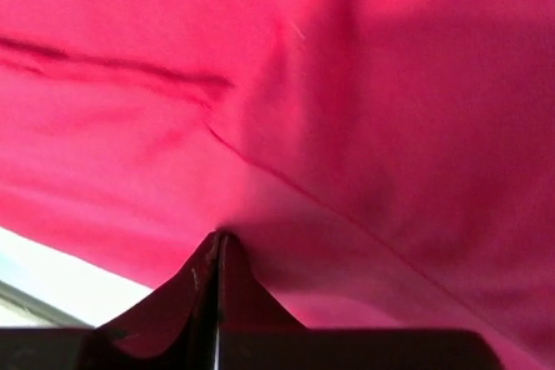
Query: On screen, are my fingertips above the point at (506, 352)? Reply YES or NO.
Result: YES
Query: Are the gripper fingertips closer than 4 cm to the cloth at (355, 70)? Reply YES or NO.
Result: NO
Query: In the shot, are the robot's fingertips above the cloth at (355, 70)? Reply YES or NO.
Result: NO
